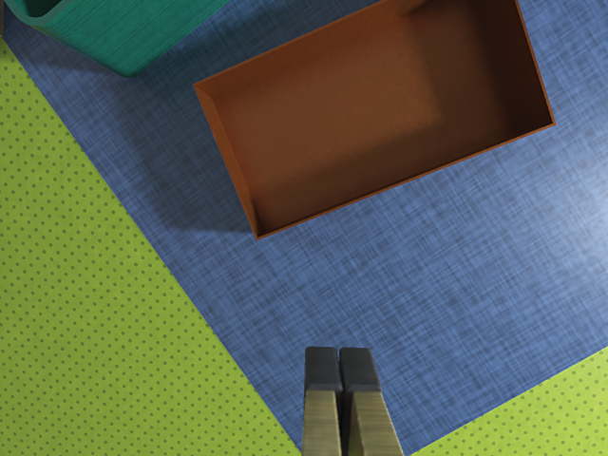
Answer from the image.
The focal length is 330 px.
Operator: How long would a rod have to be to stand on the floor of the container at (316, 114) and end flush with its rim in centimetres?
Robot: 3.2 centimeters
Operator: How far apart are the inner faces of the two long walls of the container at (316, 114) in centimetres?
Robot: 10.5 centimeters
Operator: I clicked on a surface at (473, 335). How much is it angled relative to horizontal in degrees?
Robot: 0°
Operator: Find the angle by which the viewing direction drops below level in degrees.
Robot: 82°
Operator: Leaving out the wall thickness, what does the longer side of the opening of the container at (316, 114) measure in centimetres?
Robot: 19.7 centimeters
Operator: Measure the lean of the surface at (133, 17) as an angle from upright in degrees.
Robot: 0°
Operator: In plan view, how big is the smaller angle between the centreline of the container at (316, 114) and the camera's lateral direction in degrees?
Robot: 21°
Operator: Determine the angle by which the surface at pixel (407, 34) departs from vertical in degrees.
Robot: 90°
